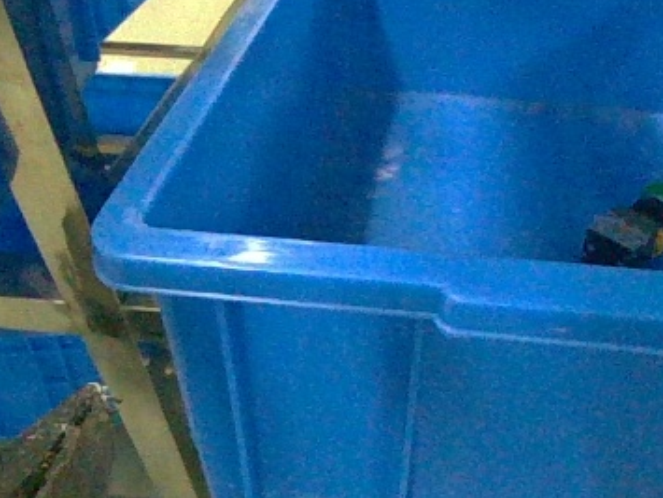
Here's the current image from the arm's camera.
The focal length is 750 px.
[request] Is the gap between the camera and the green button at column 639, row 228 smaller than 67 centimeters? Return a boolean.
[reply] True
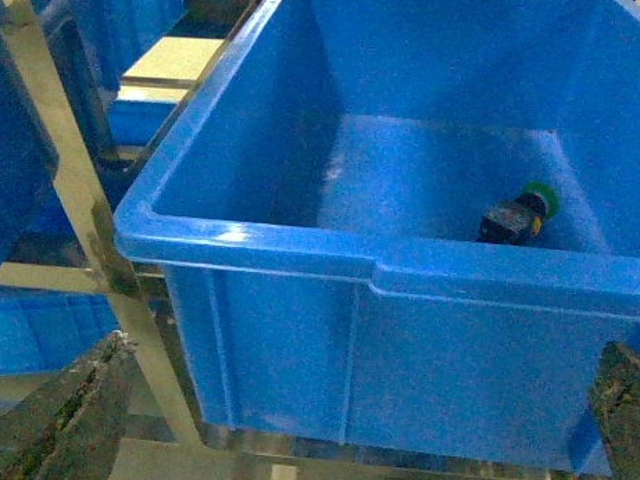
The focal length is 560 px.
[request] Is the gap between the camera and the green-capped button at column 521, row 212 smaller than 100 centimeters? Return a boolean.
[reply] True
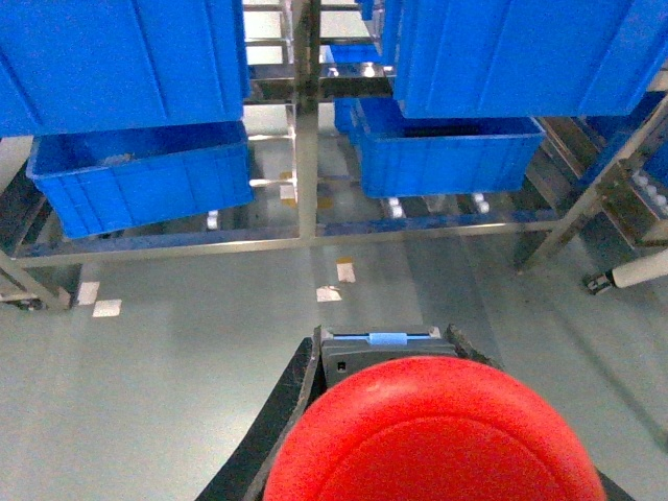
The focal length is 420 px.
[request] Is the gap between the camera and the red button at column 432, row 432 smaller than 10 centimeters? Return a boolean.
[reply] True
